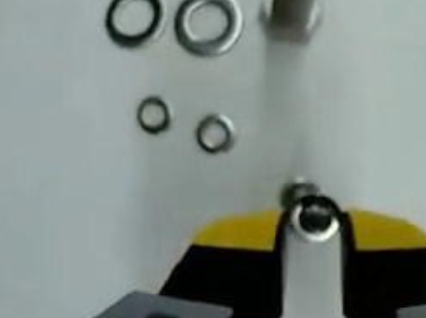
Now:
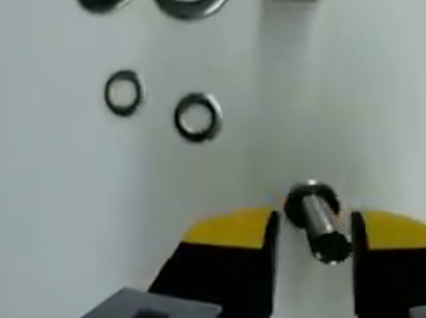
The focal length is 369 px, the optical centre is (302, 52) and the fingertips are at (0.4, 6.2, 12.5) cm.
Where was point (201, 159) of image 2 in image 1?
[218, 169]
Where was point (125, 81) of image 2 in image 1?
[155, 105]
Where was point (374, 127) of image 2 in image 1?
[357, 143]
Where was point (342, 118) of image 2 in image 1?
[330, 136]
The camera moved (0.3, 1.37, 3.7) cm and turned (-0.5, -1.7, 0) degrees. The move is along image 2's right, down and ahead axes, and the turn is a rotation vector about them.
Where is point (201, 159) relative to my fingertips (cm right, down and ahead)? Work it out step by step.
In image 1: (218, 169)
Lens distortion: small
With the camera's turn undone = (218, 169) rotated by (0.5, 1.7, 0) degrees = (230, 165)
Parallax in x = 230 - 201 = 29 px
Pixels from centre = 230 - 302 = -72 px
Depth = (focal length * move right - pixels from centre * move ahead) / parallax = (369 * 0.3 - (-72) * 3.7) / 29 = (110.7 - (-266.4)) / 29 = 377.1 / 29 = 13.0 cm
Right of the camera ≈ -3.8 cm
Down from the camera ≈ 4.0 cm
Offset = (right, down, depth) - fingertips = (-3.8, 4.0, 13.0) - (0.4, 6.2, 12.5) = (-4.2, -2.2, 0.5) cm
Between the fingers? no
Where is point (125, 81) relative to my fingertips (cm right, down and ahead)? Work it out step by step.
In image 1: (155, 105)
Lens distortion: large, but it mostly cancels out here
With the camera's turn undone = (155, 105) rotated by (0.5, 1.7, 0) degrees = (168, 101)
Parallax in x = 168 - 125 = 43 px
Pixels from centre = 168 - 302 = -134 px
Depth = (focal length * move right - pixels from centre * move ahead) / parallax = (369 * 0.3 - (-134) * 3.7) / 43 = (110.7 - (-495.8)) / 43 = 606.5 / 43 = 14.1 cm
Right of the camera ≈ -7.4 cm
Down from the camera ≈ 1.2 cm
Offset = (right, down, depth) - fingertips = (-7.4, 1.2, 14.1) - (0.4, 6.2, 12.5) = (-7.8, -5.0, 1.6) cm
Between the fingers? no
